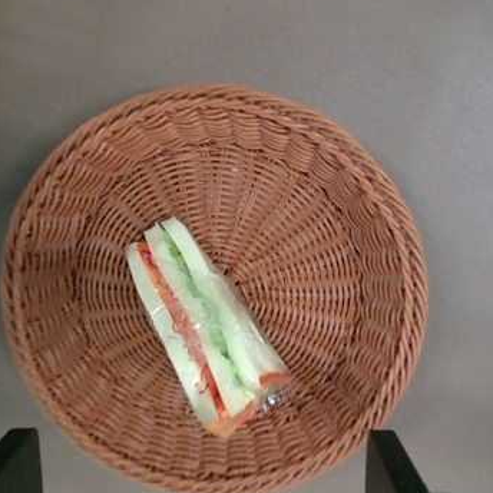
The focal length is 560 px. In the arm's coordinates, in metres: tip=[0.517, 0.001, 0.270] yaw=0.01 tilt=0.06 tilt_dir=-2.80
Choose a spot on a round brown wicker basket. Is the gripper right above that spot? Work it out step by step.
Round brown wicker basket: at (278, 194)
Where the gripper would land: (251, 268)
Gap right in the picture ≈ 0.021 m
Gap up in the picture ≈ 0.053 m
Picture right, in the arm's axes = (cos(yaw), sin(yaw)) = (cos(0.01), sin(0.01)) = (1.000, 0.010)
Picture up, in the arm's axes = (-sin(yaw), cos(yaw)) = (-0.010, 1.000)
Move = gap right × picture right + gap up × picture up = 0.021 × (1.000, 0.010) + 0.053 × (-0.010, 1.000) = (0.020, 0.053) m
Target = tip + move = (0.517, 0.001) + (0.020, 0.053) = (0.537, 0.054) m
Length of the move = √(0.020² + 0.053²) = 0.057 m
Lined up (within 0.02 m)? 0.057 ≥ 0.02, so no
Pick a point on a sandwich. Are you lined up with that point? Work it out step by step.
Sandwich: at (231, 373)
Where the gripper would land: (251, 268)
Gap right in the picture ≈ -0.006 m
Gap up in the picture ≈ -0.043 m
Picture right, in the arm's axes = (cos(yaw), sin(yaw)) = (cos(0.01), sin(0.01)) = (1.000, 0.010)
Picture up, in the arm's axes = (-sin(yaw), cos(yaw)) = (-0.010, 1.000)
Move = gap right × picture right + gap up × picture up = -0.006 × (1.000, 0.010) + (-0.043) × (-0.010, 1.000) = (-0.006, -0.043) m
Target = tip + move = (0.517, 0.001) + (-0.006, -0.043) = (0.511, -0.042) m
Length of the move = √((-0.006)² + (-0.043)²) = 0.043 m
Lined up (within 0.02 m)? 0.043 ≥ 0.02, so no
